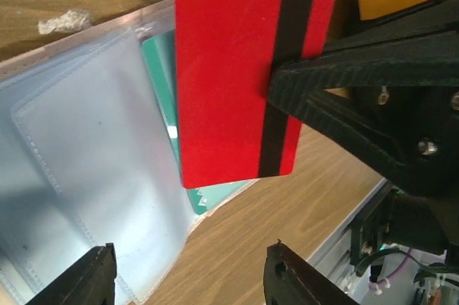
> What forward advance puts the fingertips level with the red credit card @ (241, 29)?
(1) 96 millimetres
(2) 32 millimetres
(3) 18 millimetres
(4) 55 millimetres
(4) 55 millimetres
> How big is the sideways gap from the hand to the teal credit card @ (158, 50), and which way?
12 millimetres to the left
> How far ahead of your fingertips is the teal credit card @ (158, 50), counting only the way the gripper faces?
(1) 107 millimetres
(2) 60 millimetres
(2) 60 millimetres
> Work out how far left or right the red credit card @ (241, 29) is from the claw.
19 millimetres to the right
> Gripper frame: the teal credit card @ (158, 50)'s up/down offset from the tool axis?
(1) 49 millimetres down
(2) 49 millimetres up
(2) 49 millimetres up
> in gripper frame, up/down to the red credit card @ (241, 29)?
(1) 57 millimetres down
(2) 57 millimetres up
(2) 57 millimetres up
